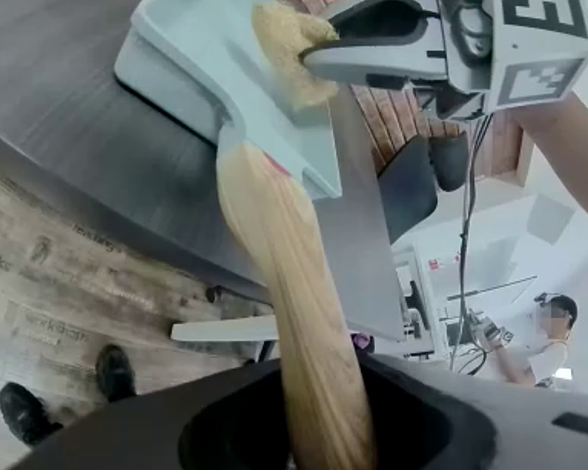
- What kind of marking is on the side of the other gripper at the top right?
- It has black-and-white square patterned markers on it.
- distance camera pixel (241, 126)
I need it in cm.
- 10.7 centimetres.
- Please report the distance between the lens and the sponge at (284, 36). I need it in cm.
- 12.9 centimetres.
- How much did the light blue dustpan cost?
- I can't tell from the photo what the dustpan cost.
- How distant is pixel (422, 95) from the sponge at (284, 36) (cm)?
- 13.1 centimetres.
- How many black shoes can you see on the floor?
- There are two black shoes on the floor.
